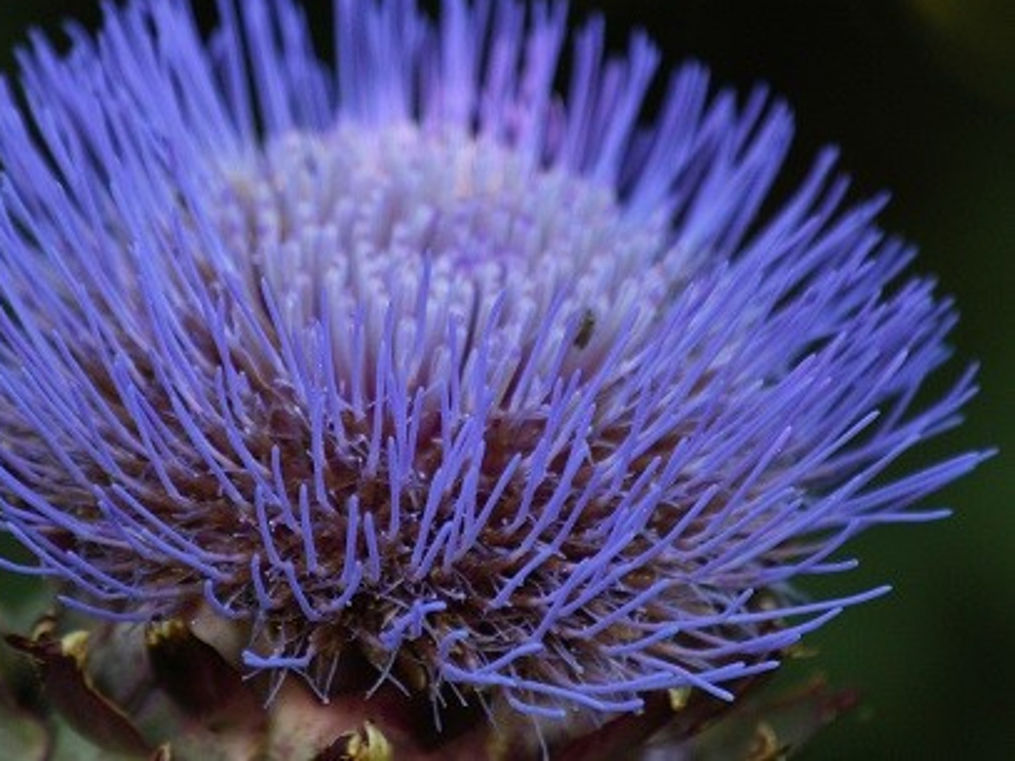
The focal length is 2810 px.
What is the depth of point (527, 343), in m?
0.31
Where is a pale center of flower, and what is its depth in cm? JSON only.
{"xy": [445, 250], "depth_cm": 32.9}
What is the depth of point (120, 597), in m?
0.29
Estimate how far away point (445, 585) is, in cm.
28.8
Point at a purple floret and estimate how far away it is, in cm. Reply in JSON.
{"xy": [412, 343], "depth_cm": 30.2}
